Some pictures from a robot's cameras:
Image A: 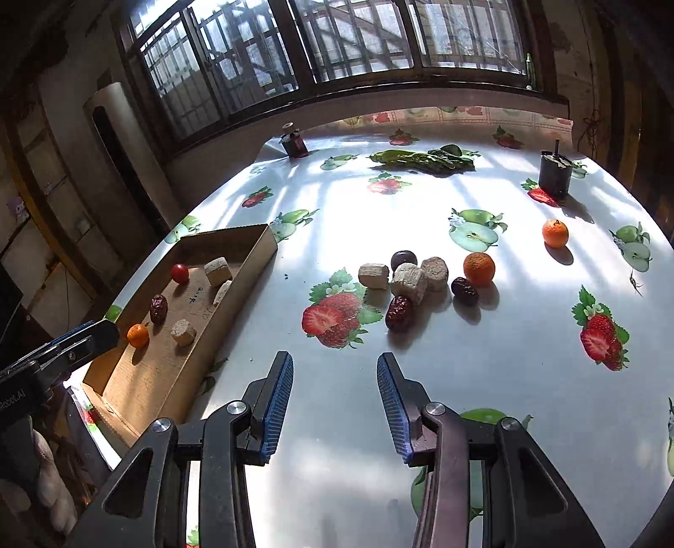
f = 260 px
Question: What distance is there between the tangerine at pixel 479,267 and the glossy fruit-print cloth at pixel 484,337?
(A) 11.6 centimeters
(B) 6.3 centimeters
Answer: (B) 6.3 centimeters

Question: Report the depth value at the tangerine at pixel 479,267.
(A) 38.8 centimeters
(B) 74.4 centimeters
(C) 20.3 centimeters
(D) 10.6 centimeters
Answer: (C) 20.3 centimeters

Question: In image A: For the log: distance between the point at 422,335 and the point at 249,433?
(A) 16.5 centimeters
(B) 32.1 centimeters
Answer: (A) 16.5 centimeters

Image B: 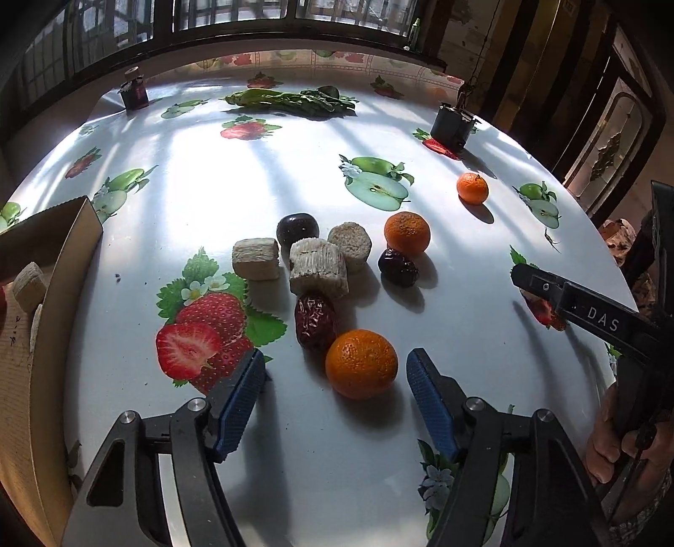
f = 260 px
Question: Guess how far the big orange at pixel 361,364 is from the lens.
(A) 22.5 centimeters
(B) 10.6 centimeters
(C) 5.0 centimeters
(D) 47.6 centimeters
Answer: (B) 10.6 centimeters

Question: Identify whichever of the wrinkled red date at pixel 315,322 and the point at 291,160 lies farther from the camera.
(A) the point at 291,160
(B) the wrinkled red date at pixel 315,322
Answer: (A) the point at 291,160

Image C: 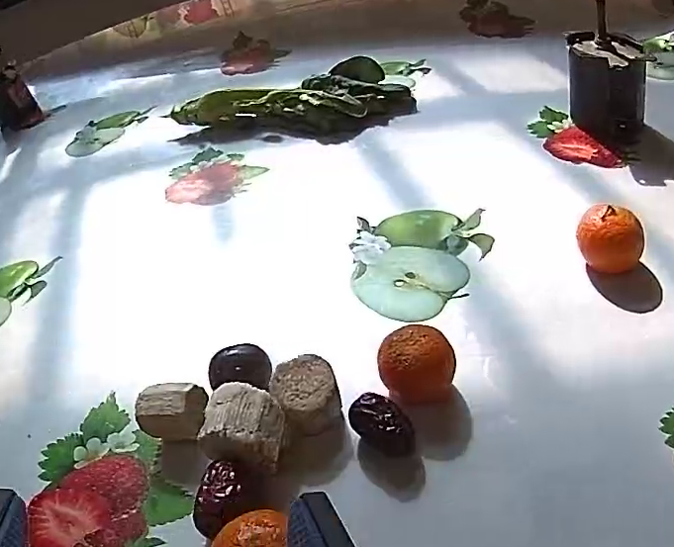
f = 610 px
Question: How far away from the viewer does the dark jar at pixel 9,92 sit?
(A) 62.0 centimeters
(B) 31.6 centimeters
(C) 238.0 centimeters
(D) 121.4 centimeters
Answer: (A) 62.0 centimeters

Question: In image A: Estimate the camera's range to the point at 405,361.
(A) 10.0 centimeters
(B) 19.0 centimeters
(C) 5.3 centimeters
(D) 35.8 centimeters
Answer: (B) 19.0 centimeters

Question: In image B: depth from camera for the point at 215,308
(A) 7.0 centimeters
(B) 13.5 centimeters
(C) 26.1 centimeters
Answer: (B) 13.5 centimeters

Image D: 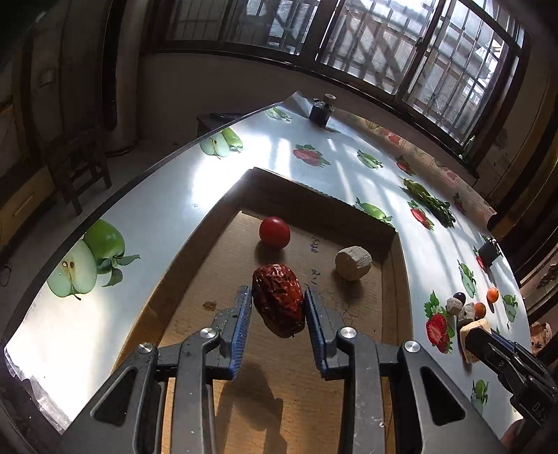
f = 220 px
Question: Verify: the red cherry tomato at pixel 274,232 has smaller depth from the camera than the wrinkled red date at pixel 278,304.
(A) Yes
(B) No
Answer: (B) No

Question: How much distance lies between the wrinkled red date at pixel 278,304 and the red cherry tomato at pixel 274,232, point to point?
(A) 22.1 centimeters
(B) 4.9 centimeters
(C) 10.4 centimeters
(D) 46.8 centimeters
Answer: (C) 10.4 centimeters

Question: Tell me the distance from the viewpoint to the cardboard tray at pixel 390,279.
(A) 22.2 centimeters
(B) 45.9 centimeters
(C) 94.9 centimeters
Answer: (A) 22.2 centimeters

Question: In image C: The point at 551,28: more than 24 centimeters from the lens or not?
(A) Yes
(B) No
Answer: (A) Yes

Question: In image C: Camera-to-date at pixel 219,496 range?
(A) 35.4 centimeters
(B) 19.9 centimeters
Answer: (B) 19.9 centimeters

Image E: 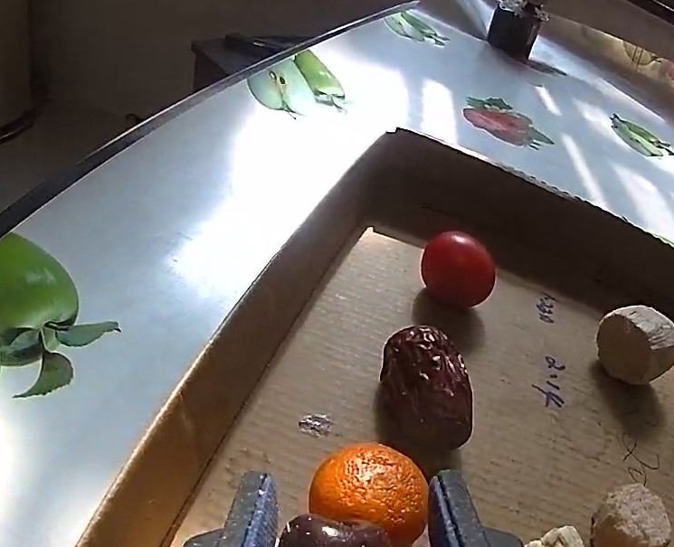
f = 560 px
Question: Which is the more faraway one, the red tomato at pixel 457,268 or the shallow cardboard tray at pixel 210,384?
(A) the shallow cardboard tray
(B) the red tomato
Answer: (B) the red tomato

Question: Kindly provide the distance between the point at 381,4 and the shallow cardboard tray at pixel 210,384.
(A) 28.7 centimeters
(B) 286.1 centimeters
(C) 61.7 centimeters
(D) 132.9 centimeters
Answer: (D) 132.9 centimeters

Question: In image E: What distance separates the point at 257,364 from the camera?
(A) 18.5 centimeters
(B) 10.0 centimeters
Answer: (A) 18.5 centimeters

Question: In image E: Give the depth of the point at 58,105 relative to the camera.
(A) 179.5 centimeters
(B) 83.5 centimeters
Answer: (A) 179.5 centimeters

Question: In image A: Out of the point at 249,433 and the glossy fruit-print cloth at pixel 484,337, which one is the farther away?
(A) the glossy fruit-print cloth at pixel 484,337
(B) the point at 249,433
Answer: (A) the glossy fruit-print cloth at pixel 484,337

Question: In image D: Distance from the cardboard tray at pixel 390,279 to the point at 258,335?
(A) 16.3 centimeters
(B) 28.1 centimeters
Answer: (A) 16.3 centimeters

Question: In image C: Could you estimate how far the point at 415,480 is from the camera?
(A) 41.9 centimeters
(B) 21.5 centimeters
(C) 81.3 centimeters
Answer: (B) 21.5 centimeters

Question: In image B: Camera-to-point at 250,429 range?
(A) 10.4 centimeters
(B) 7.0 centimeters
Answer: (A) 10.4 centimeters

